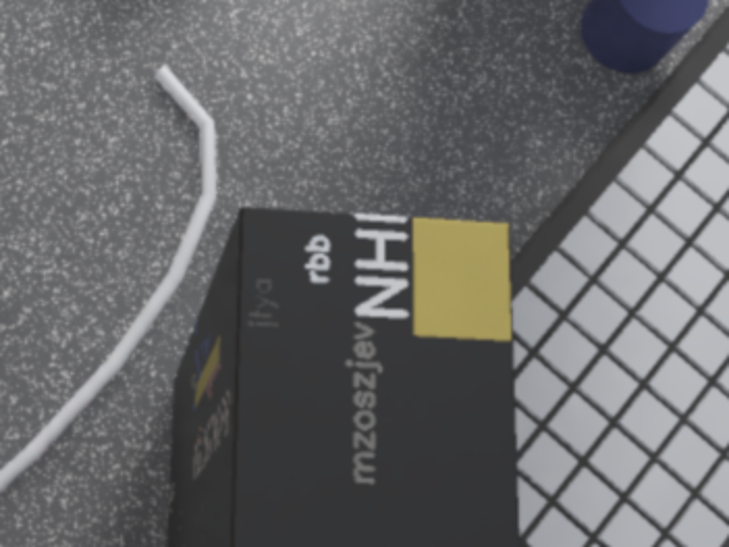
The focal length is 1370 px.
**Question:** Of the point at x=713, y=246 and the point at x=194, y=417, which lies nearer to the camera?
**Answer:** The point at x=194, y=417

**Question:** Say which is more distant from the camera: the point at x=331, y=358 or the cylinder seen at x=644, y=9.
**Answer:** The cylinder seen at x=644, y=9

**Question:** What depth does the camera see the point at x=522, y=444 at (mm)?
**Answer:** 497 mm

